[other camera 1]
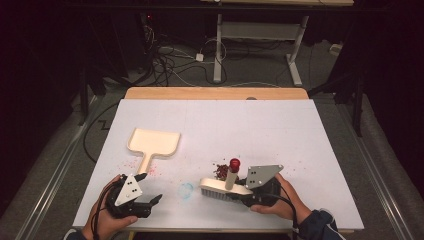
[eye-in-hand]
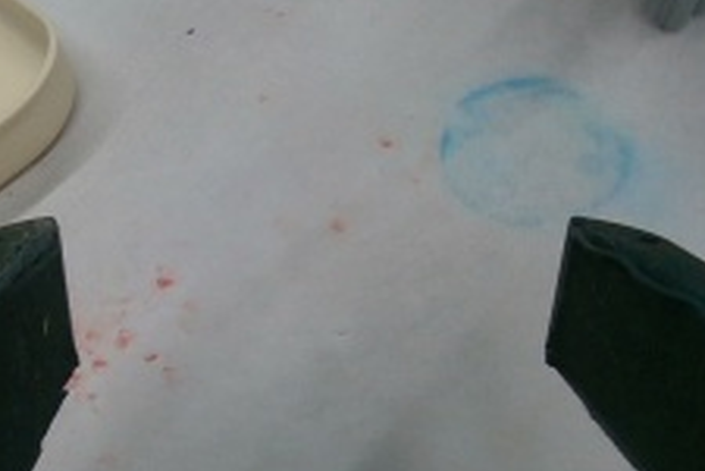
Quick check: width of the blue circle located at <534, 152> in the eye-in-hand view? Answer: About 1.6 inches, judging by the image.
